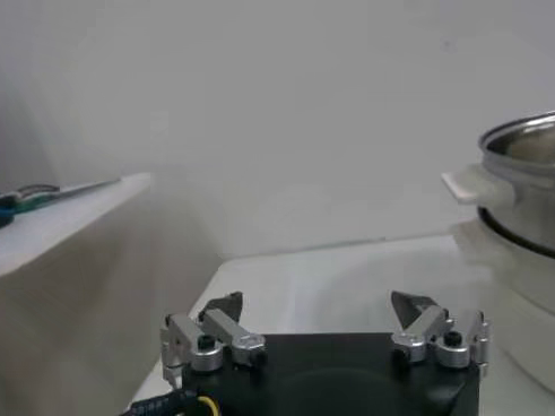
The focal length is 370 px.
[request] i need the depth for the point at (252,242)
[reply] Estimated at 74.1 cm.
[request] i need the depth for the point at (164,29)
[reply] Estimated at 63.5 cm.
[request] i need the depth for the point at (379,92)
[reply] Estimated at 60.9 cm.
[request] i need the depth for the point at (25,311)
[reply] Estimated at 89.7 cm.
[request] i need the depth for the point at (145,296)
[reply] Estimated at 82.7 cm.
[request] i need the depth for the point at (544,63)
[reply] Estimated at 55.1 cm.
